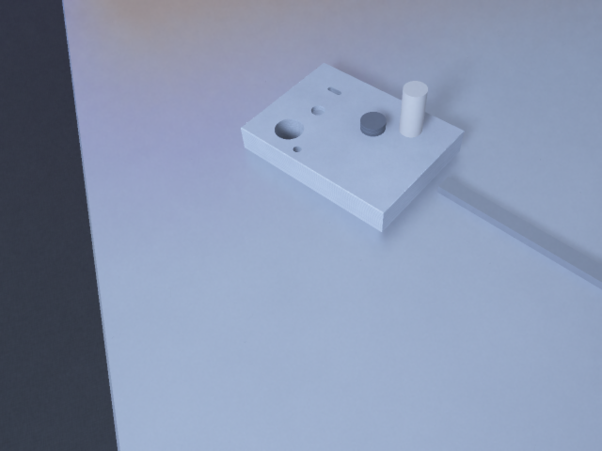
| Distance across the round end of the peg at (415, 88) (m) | 0.019 m |
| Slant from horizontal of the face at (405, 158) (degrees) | 0° |
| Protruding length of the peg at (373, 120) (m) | 0.008 m |
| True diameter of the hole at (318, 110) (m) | 0.012 m |
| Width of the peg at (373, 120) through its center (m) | 0.021 m |
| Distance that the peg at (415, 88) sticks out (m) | 0.042 m |
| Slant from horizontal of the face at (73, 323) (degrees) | 0° |
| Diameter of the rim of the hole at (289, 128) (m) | 0.025 m |
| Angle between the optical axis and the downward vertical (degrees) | 37° |
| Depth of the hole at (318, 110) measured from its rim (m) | 0.005 m |
